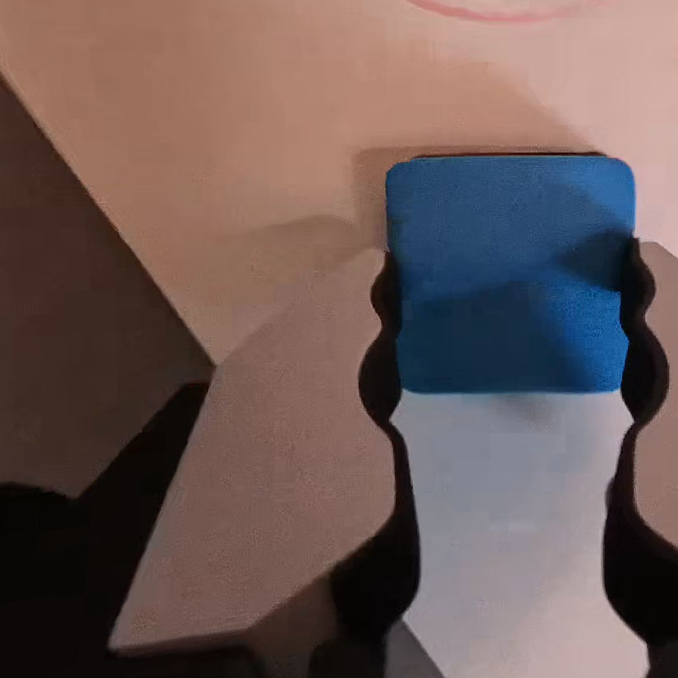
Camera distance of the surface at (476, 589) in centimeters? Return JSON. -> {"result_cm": 17.4}
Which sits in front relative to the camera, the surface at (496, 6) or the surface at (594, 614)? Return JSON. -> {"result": "surface at (496, 6)"}
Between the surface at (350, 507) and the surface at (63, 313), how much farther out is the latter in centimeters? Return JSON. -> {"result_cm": 11.5}
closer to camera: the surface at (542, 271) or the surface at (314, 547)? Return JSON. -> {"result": "surface at (314, 547)"}
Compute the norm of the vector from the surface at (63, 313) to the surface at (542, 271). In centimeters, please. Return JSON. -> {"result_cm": 12.5}
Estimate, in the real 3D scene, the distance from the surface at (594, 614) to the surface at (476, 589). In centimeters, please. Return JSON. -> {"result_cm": 3.1}
